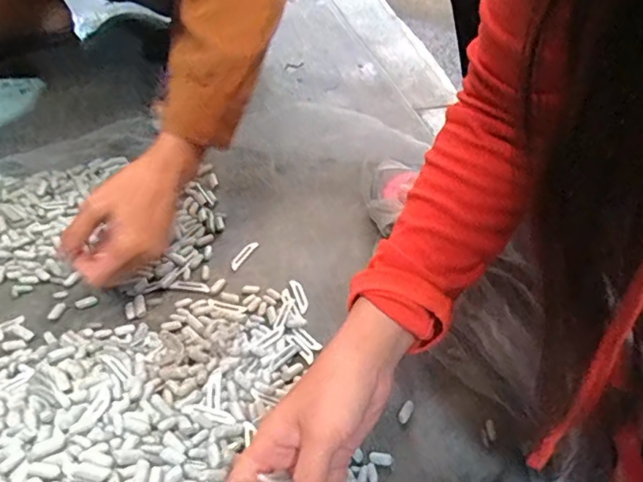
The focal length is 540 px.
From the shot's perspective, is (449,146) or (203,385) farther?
(203,385)

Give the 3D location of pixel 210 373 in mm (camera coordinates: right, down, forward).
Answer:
(-90, 108, 449)

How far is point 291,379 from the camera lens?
485mm

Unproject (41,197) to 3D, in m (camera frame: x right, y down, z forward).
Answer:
(-0.310, -0.048, 0.627)

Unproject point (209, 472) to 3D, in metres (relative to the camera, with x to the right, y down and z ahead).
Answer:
(-0.075, 0.156, 0.372)

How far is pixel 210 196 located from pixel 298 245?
125 millimetres

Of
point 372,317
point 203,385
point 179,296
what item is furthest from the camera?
point 179,296

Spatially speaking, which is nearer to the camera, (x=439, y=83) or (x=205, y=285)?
(x=205, y=285)

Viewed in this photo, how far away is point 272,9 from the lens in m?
0.496

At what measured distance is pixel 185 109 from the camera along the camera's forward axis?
0.482m

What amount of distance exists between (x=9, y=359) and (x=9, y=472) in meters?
0.177

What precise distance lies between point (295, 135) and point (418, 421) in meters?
0.391

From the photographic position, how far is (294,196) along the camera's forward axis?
644 mm

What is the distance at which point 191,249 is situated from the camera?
1.936ft

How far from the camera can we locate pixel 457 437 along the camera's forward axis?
0.456 metres

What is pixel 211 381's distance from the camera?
0.438m

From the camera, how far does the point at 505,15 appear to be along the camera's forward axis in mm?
299

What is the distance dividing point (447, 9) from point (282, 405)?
1.189m

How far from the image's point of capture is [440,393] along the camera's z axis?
0.478 metres

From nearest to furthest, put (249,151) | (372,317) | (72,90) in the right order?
(372,317), (249,151), (72,90)

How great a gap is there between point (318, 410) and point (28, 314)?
35.2 centimetres

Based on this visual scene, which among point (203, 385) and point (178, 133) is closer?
point (203, 385)

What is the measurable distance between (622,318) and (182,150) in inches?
14.96
